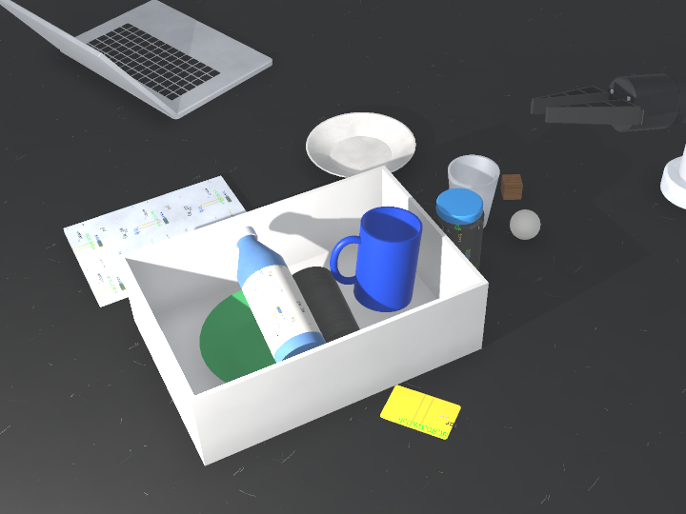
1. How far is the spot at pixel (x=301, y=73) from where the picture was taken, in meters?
Approx. 1.73 m.
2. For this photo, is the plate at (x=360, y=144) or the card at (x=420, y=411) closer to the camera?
The card.
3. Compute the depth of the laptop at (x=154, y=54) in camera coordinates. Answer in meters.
Approx. 1.77 m.
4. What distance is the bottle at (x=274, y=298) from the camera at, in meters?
Approx. 1.15 m.
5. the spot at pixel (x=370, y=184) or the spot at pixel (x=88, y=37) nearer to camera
The spot at pixel (x=370, y=184).
